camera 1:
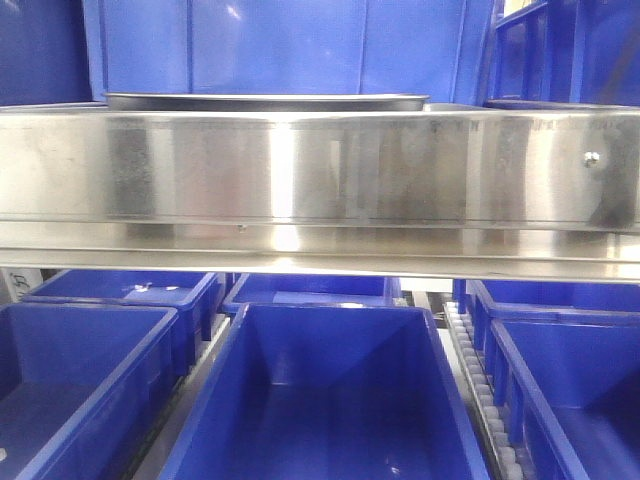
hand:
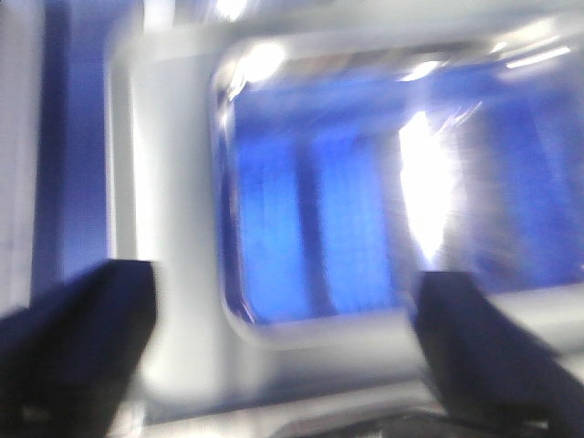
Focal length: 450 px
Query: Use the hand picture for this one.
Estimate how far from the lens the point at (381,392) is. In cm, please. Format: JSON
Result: {"estimate_cm": 24.5}
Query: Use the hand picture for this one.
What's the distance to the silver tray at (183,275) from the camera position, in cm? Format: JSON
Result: {"estimate_cm": 25.3}
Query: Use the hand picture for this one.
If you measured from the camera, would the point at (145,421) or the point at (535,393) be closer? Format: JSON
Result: {"estimate": "point at (535,393)"}
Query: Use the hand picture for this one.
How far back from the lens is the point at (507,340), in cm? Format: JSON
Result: {"estimate_cm": 9.0}
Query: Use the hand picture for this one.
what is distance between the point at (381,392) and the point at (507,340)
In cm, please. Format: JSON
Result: {"estimate_cm": 17.4}
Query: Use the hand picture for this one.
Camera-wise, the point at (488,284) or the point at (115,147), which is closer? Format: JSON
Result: {"estimate": "point at (115,147)"}
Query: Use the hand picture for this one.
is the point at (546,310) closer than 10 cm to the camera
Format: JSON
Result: {"estimate": false}
